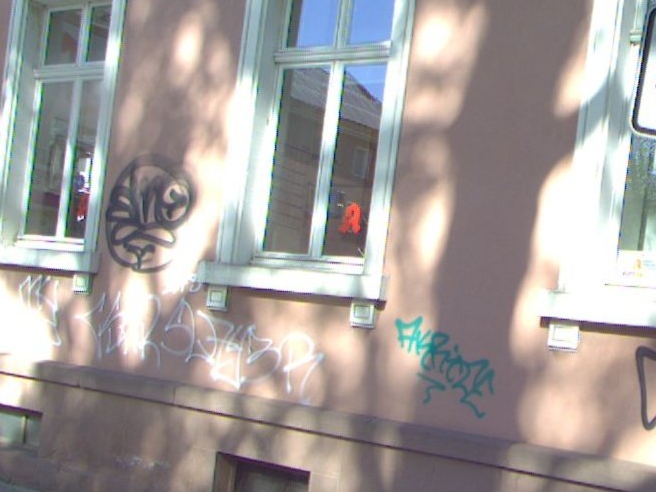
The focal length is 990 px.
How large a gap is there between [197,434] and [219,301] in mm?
819

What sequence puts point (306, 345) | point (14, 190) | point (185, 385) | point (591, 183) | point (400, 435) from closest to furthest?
point (591, 183) → point (400, 435) → point (306, 345) → point (185, 385) → point (14, 190)

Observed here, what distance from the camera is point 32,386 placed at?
24.6ft

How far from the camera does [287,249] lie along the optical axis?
687 centimetres

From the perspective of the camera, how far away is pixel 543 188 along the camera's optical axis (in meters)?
5.06

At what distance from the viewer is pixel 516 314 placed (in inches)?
199

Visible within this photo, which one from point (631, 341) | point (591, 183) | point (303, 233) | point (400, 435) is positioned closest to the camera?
point (631, 341)

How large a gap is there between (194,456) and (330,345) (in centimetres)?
121

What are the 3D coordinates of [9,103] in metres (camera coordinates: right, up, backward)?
(-2.33, 0.99, -8.30)

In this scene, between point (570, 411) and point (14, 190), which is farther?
point (14, 190)

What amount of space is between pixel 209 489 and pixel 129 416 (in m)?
0.88

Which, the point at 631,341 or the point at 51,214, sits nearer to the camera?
the point at 631,341

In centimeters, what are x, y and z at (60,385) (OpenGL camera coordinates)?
(-182, -96, -728)

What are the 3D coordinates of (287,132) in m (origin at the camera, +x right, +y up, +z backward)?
(-0.23, 0.70, -6.83)

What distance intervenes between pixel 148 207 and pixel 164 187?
17 cm

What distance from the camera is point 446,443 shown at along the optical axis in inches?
200

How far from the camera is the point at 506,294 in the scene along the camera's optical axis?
5.11 meters

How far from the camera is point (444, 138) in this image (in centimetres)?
556

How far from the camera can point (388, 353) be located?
18.2 ft

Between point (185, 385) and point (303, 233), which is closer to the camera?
point (185, 385)

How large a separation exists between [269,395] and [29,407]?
7.45 feet

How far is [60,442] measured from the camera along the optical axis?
7.22m

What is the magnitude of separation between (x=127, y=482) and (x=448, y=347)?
8.49 feet
